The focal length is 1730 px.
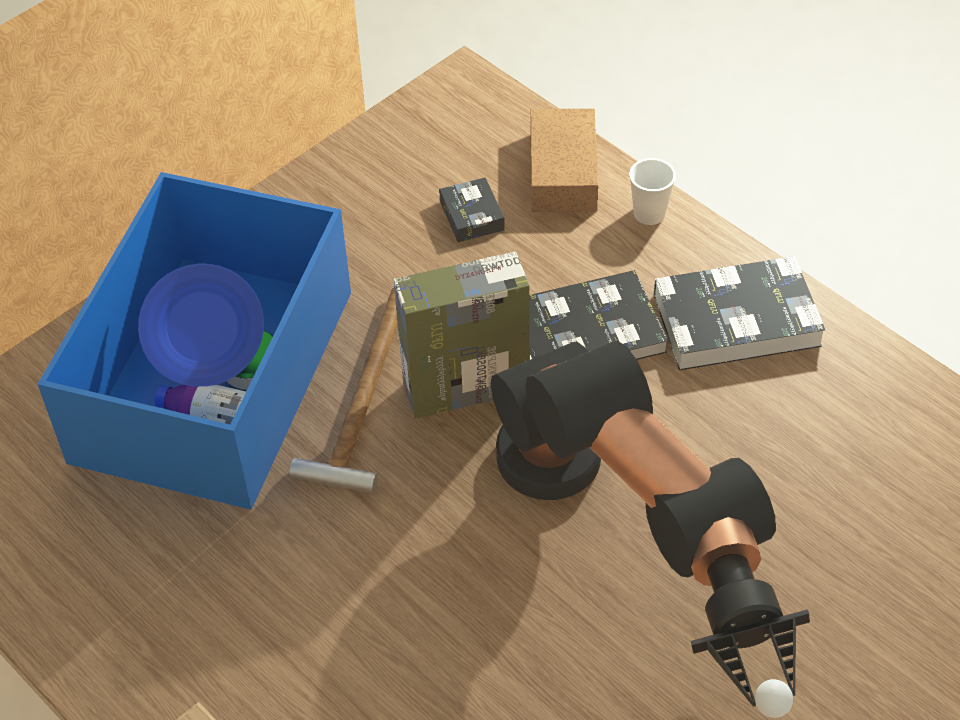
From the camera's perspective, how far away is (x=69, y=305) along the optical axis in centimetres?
286.2

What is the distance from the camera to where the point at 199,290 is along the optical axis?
2.282 metres

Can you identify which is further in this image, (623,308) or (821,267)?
(821,267)

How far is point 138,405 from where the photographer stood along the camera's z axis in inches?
82.60

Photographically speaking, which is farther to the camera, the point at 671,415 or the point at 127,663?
the point at 671,415

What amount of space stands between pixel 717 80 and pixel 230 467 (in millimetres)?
1802

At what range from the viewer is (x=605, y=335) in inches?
92.03

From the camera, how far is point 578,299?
93.65 inches

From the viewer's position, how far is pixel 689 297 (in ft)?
7.749

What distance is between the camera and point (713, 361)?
233.0cm

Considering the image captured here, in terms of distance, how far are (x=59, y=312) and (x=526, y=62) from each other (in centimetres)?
124.0

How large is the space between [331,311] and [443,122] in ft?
1.434

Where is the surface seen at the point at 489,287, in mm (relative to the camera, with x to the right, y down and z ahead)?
(12, -90, 2143)

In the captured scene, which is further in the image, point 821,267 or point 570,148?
point 821,267

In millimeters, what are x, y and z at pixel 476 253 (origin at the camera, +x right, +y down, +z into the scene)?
(-5, -152, 2470)

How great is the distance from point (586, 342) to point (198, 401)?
1.715ft

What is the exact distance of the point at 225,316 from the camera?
2278mm
